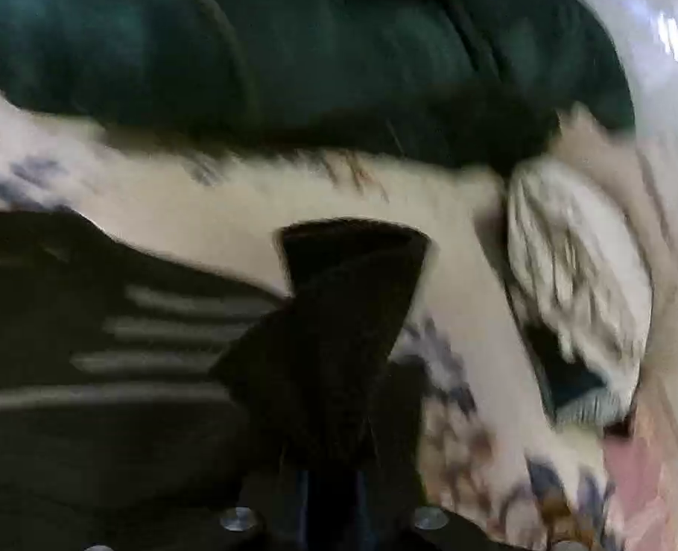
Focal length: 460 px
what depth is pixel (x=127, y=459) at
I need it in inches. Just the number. 7.4
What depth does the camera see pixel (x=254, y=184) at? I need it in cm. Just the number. 33.5
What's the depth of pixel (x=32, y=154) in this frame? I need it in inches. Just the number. 10.3
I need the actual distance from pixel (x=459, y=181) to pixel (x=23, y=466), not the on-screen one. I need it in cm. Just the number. 45.1
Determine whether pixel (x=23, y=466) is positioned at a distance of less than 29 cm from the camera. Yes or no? yes
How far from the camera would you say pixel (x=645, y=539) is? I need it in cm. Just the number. 31.4
